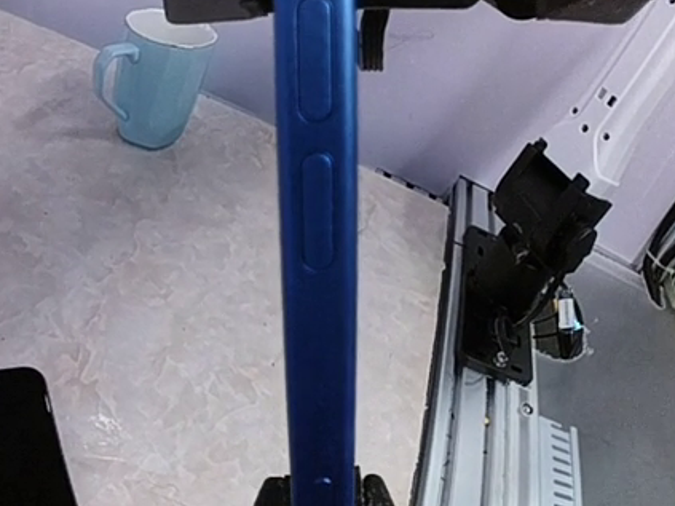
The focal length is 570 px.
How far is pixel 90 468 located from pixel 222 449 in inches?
3.01

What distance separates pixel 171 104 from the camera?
461 mm

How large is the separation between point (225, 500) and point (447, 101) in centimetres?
50.9

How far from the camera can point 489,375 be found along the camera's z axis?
432 millimetres

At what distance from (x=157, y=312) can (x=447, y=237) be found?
1.058 feet

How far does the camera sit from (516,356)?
1.474 feet

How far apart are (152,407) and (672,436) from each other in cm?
46.0

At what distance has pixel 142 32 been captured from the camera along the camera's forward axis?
43.9 cm

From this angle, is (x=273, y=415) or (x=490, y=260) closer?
(x=273, y=415)

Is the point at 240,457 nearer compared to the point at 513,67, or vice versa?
the point at 240,457

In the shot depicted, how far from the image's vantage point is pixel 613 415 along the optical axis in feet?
1.472

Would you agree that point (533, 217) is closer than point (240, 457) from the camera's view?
No

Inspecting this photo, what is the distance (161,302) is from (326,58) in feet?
1.125

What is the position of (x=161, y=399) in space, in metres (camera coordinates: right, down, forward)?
(-0.102, 0.087, 0.314)

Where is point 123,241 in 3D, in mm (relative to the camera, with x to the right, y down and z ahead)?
(-157, -7, 395)

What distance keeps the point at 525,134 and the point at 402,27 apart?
19.3 cm

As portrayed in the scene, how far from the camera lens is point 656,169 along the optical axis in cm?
61.9

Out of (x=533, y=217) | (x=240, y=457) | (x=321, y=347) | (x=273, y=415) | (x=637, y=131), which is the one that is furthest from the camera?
(x=533, y=217)

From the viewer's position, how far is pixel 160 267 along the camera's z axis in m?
0.391

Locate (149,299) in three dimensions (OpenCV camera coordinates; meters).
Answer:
(-0.126, 0.032, 0.365)

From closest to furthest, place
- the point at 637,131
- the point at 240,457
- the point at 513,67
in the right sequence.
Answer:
the point at 240,457 → the point at 637,131 → the point at 513,67

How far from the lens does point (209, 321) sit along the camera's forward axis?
373mm

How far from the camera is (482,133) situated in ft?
2.134
